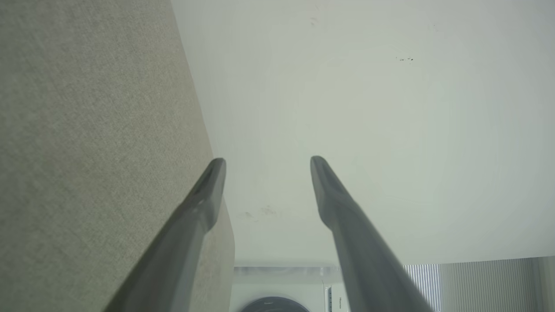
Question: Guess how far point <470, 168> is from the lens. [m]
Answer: about 0.822m

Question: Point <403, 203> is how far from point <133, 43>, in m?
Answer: about 1.063m

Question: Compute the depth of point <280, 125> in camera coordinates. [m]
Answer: about 0.683m

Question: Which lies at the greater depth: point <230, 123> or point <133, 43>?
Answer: point <230, 123>

